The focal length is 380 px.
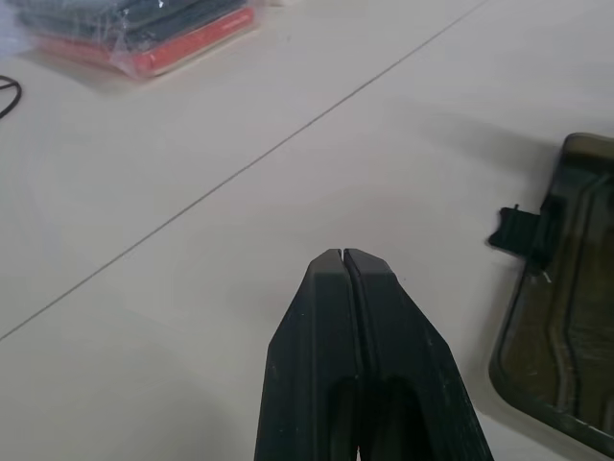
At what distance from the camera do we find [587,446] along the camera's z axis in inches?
5.45

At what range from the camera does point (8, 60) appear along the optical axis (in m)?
0.46

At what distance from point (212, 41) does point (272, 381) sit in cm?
42.9

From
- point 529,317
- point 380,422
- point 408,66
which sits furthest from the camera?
point 408,66

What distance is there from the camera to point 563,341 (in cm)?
16.3

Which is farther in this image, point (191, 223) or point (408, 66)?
point (408, 66)

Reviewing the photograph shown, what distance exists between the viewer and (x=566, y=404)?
0.15 meters

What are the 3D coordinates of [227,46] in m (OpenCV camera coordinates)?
(-0.092, -0.216, 0.435)

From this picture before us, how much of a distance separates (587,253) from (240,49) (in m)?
0.39

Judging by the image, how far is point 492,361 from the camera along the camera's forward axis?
0.16 meters

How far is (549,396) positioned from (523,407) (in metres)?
0.01

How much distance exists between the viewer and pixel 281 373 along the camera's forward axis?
0.06 meters

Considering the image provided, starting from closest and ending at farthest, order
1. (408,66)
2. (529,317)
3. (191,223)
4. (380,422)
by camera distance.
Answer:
(380,422)
(529,317)
(191,223)
(408,66)

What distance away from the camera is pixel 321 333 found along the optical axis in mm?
63

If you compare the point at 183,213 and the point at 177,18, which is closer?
the point at 183,213

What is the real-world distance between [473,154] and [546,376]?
154 mm

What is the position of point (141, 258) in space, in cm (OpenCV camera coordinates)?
(-9.6, 1.6, 21.9)

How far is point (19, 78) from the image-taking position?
0.42 m

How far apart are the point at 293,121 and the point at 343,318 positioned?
0.27m

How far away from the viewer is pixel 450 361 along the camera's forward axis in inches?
2.46

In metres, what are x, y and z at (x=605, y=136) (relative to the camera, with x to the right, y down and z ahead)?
(0.202, -0.065, 0.252)

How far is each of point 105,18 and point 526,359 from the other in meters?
0.42
